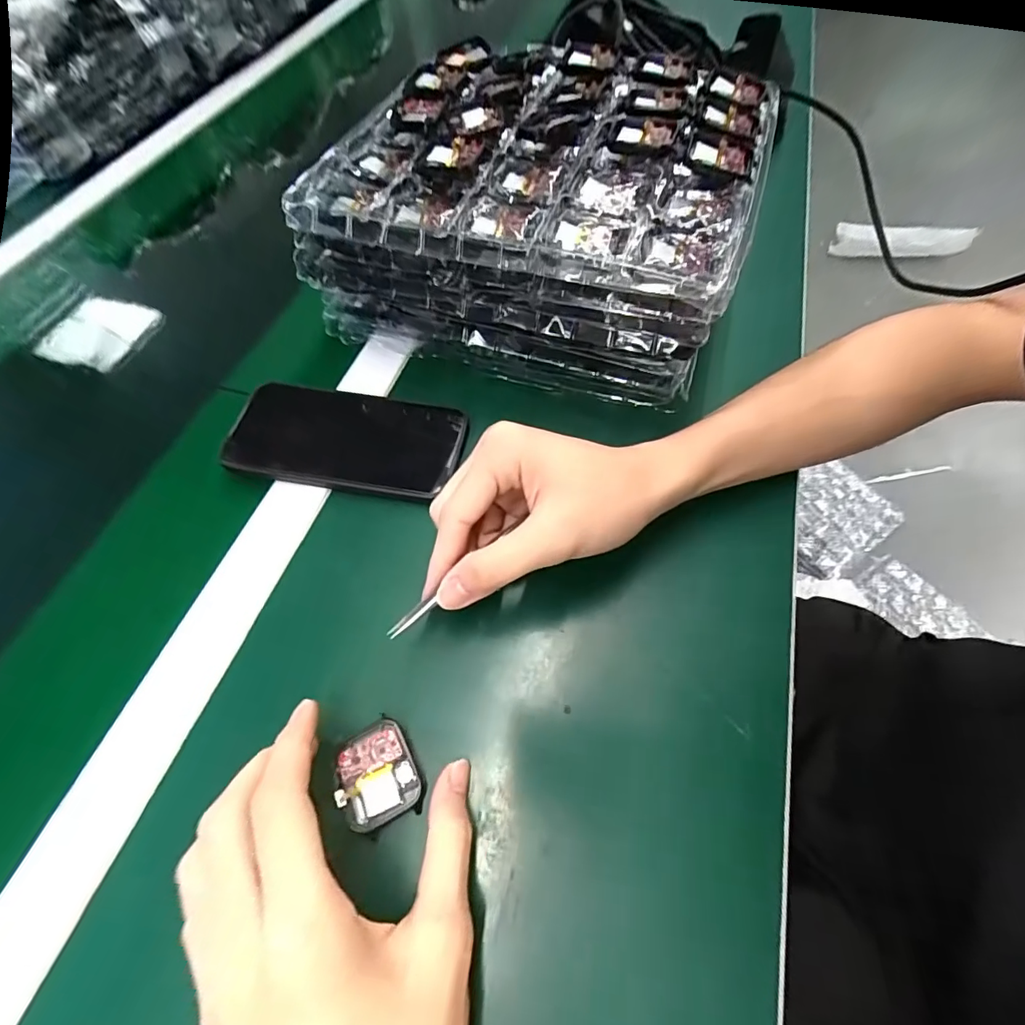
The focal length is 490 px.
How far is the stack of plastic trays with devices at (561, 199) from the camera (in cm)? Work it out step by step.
Endpoints: (280, 202), (760, 202)
Physical size: about 37.0 cm
Size in the image = 760 - 280 = 480 px
Depth = focal length * physical size / size in the image = 490 * 37.0 / 480 = 37.8 cm
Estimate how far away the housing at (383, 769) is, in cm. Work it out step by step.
Endpoints: (333, 800), (413, 755)
Physical size: about 4.5 cm
Size in the image = sqrt((413 - 333)^2 + (800 - 755)^2) = 92 px
Depth = focal length * physical size / size in the image = 490 * 4.5 / 92 = 24.0 cm
